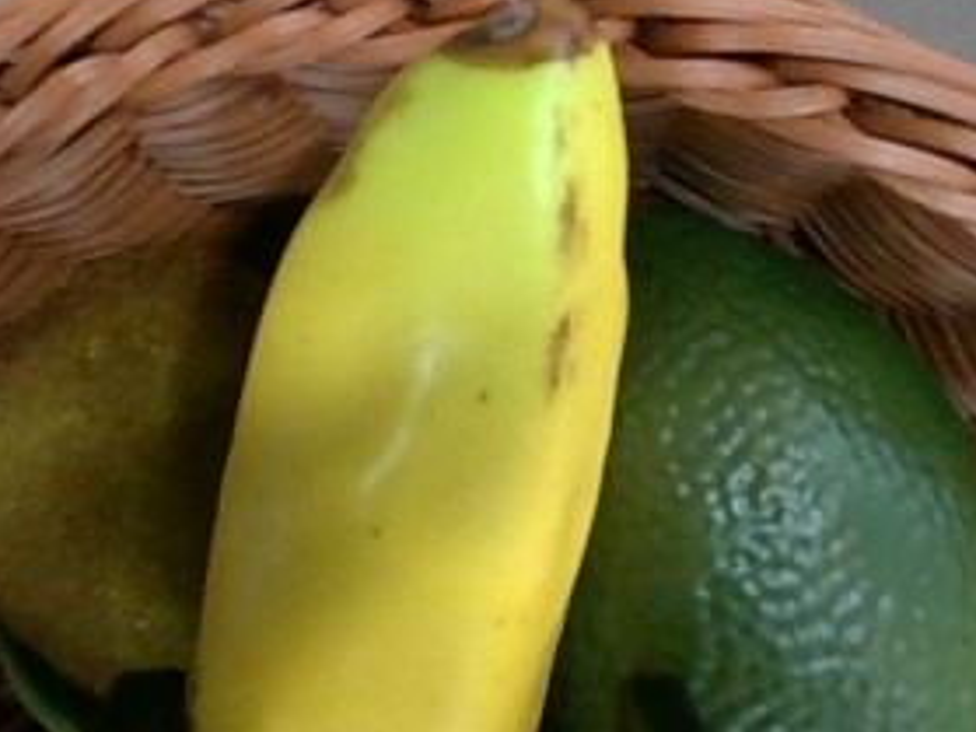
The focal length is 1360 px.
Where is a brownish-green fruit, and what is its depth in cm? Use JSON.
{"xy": [85, 478], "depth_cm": 16.5}
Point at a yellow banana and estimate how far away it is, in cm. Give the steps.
Location: (414, 408)
Opposite edges: (218, 520), (580, 554)
Apparent size = √((580 - 218)² + (554 - 520)²) = 364 px
True size ≈ 3.8 cm
Depth = focal length × true size / apparent size = 1360 × 3.8 / 364 = 14.2 cm
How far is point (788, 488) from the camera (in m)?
0.152
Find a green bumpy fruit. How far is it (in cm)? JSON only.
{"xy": [823, 513], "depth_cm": 15.2}
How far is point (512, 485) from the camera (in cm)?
13.3
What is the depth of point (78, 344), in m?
0.169
